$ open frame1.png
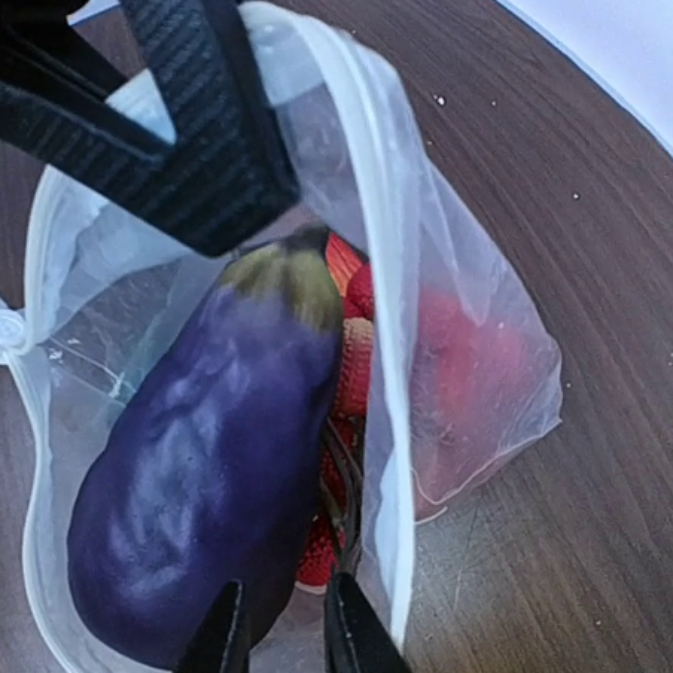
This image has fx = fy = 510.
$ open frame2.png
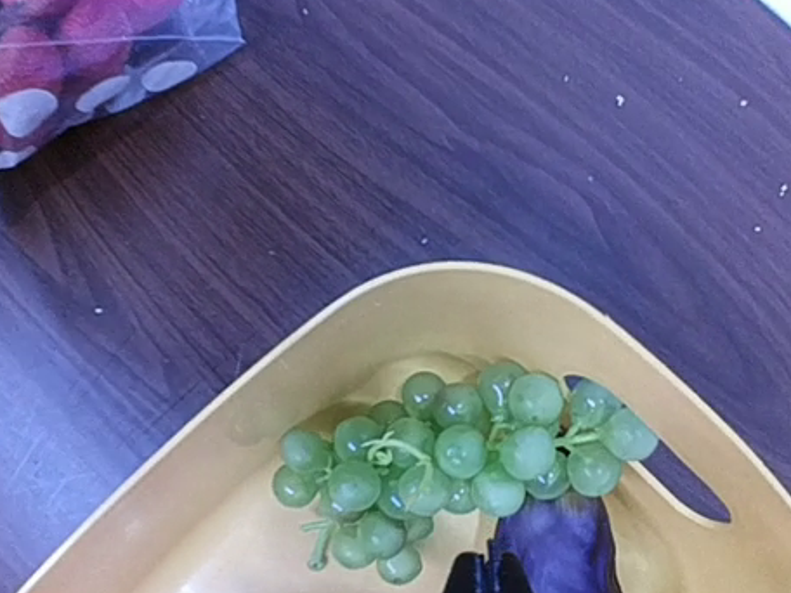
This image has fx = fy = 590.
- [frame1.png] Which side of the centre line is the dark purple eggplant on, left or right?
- left
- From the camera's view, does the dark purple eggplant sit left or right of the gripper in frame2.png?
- right
